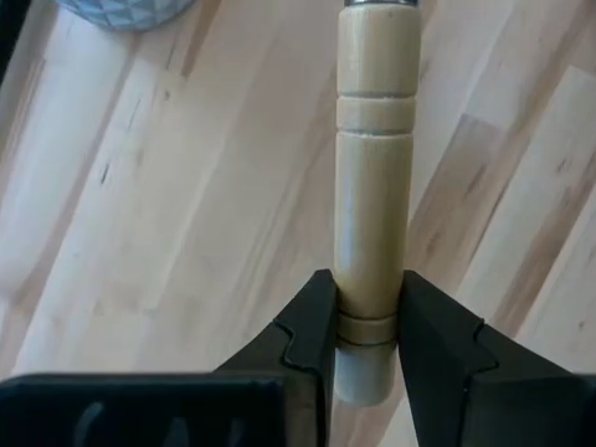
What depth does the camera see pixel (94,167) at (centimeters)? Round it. Roughly 30 cm.
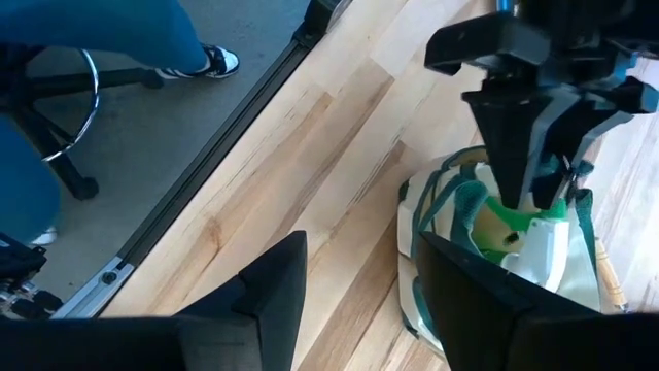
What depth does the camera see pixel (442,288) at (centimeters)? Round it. Roughly 9 cm.
